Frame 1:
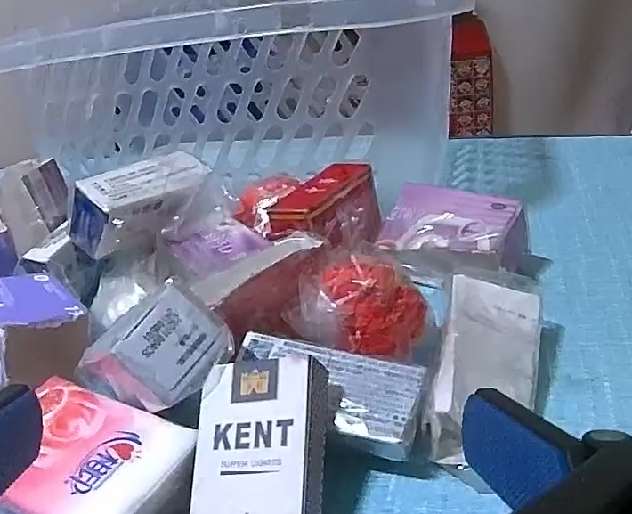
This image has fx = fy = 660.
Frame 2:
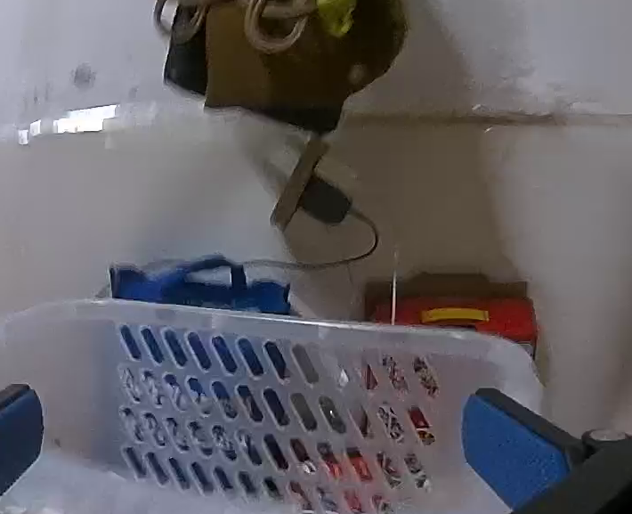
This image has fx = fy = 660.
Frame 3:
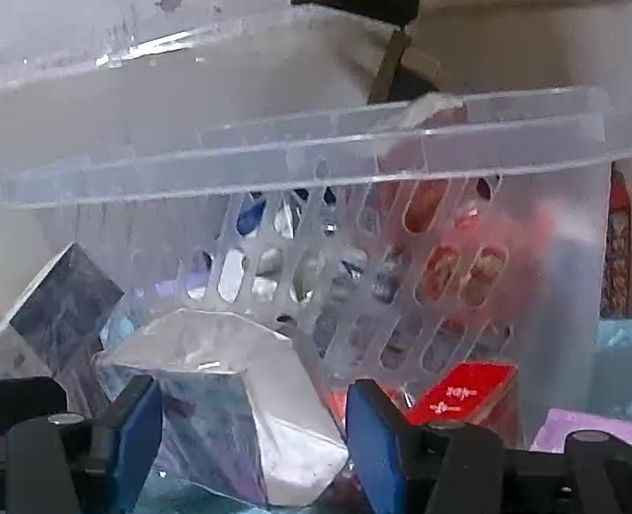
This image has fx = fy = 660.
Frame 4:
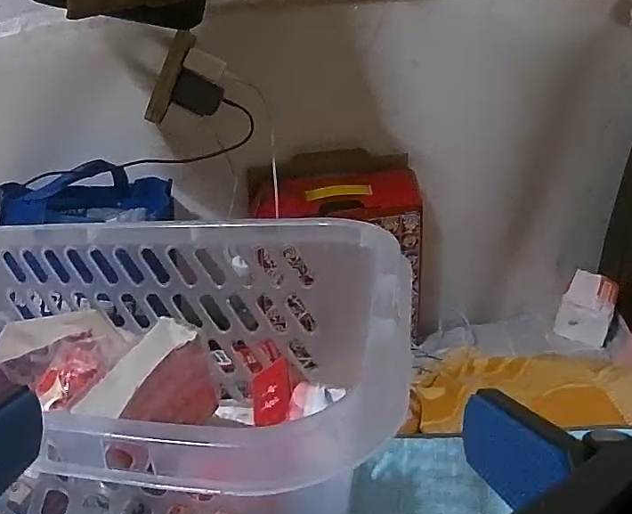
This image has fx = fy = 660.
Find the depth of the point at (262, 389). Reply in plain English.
I'd estimate 33.2 cm.
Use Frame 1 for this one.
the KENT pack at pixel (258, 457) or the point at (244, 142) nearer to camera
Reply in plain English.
The KENT pack at pixel (258, 457) is closer.
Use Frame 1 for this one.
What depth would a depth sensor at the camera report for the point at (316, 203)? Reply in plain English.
It's 28.1 cm away.
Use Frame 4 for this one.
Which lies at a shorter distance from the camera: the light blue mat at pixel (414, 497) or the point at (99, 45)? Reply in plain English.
The light blue mat at pixel (414, 497), it seems.
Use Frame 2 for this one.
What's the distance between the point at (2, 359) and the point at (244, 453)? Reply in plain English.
approx 14.7 cm
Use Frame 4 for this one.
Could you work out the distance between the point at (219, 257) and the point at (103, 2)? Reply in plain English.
My estimate is 46.5 cm.
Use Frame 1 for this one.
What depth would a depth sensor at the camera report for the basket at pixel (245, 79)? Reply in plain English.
Its depth is about 31.9 cm.
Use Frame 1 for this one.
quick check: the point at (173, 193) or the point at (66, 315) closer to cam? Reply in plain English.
It's the point at (66, 315).
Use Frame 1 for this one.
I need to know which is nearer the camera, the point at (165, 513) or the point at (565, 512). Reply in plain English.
The point at (565, 512) is closer.
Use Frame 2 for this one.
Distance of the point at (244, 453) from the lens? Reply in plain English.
35.7 cm or so.
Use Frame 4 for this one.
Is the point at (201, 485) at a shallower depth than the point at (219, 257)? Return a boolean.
True
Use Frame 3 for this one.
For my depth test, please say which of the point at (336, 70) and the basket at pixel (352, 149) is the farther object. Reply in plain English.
The point at (336, 70) lies farther out.
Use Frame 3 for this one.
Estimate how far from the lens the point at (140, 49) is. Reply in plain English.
About 98.5 cm.
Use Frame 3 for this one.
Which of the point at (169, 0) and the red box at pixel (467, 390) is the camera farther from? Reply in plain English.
My answer is the point at (169, 0).
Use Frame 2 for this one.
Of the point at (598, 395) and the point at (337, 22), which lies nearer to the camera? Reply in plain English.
That would be the point at (337, 22).
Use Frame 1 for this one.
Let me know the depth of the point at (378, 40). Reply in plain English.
It's about 29.5 cm away.
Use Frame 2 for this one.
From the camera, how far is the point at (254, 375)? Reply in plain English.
About 35.7 cm.
